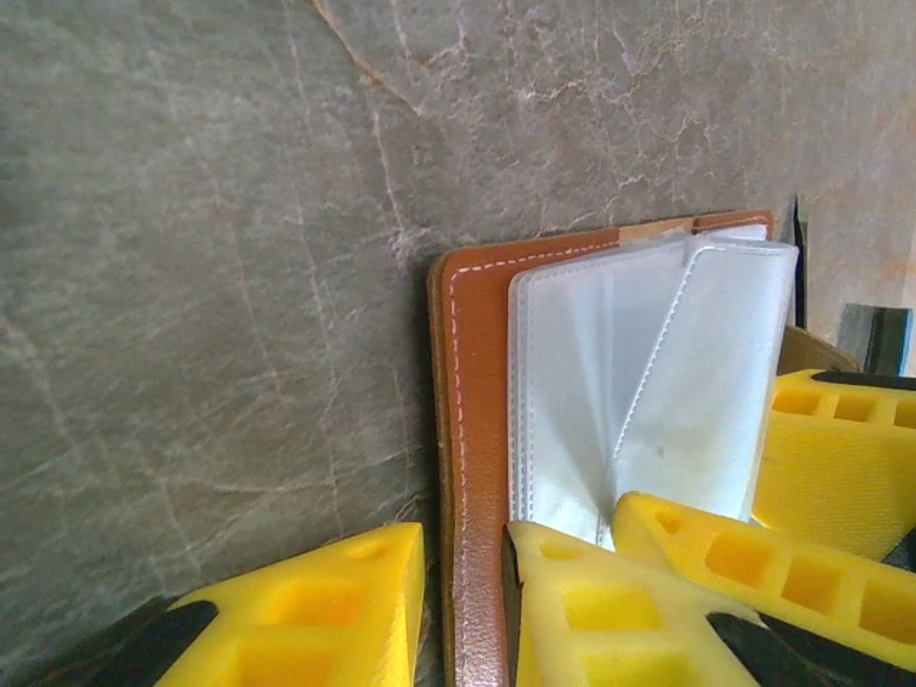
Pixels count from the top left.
how far is the brown card holder @ (468, 279) away from the gripper tips
A. 5 centimeters B. 8 centimeters

A.

